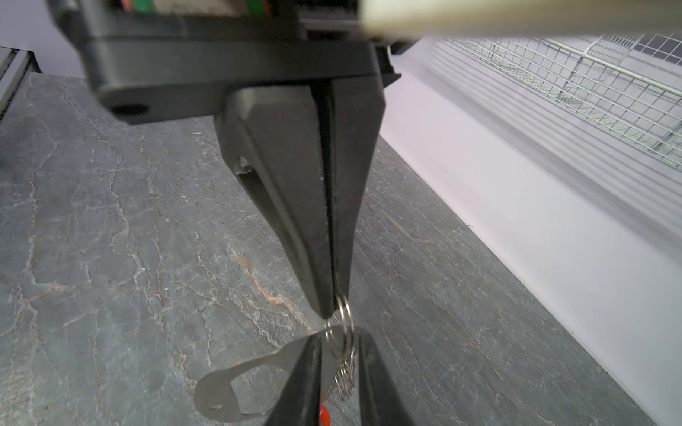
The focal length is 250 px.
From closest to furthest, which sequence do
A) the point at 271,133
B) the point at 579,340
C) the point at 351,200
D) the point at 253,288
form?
the point at 271,133 < the point at 351,200 < the point at 253,288 < the point at 579,340

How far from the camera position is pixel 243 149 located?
0.233 feet

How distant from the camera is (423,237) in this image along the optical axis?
466 mm

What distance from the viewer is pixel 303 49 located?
6.6 cm

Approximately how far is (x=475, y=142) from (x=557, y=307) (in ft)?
1.080

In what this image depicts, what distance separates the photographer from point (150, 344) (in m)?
0.224

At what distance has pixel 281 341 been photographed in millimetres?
262

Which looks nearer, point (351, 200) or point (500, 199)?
point (351, 200)

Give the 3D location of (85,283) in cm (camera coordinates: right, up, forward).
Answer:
(-24.3, -6.3, 23.8)

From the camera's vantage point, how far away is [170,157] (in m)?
0.388

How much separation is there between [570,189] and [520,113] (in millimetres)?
157

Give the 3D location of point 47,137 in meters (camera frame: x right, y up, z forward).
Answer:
(-0.399, 0.096, 0.334)

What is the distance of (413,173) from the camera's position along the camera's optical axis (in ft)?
2.070

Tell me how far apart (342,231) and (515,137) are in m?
0.545

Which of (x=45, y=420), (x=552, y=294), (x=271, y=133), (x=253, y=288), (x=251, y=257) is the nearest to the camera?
(x=271, y=133)

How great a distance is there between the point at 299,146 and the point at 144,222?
1.060ft

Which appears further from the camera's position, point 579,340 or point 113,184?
point 579,340

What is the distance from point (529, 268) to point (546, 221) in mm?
89

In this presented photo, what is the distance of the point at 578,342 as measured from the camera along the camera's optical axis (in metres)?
0.413

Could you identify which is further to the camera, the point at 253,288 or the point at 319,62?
the point at 253,288

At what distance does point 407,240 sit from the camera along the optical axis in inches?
17.41

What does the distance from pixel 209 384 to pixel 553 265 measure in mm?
553

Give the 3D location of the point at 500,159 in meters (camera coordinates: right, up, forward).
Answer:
(0.326, 0.102, 0.511)
